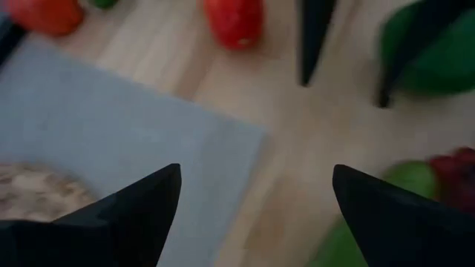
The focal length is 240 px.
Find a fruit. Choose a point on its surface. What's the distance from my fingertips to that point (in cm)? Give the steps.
Where the fingertips would meet: at (261, 177), depth ≈ 11.0 cm
Fruit: at (234, 15), depth ≈ 22.3 cm
Ahead = object depth - fingertip depth = 22.3 - 11.0 = 11.3 cm
Right of the fingertips ≈ -1.4 cm
Down from the fingertips ≈ -13.1 cm
Straight-line distance = √(ahead² + right² + down²) = √(11.3² + (-1.4)² + (-13.1)²) = 17.4 cm
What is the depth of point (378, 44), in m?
0.203
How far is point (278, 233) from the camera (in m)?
0.202
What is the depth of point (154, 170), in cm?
23.6
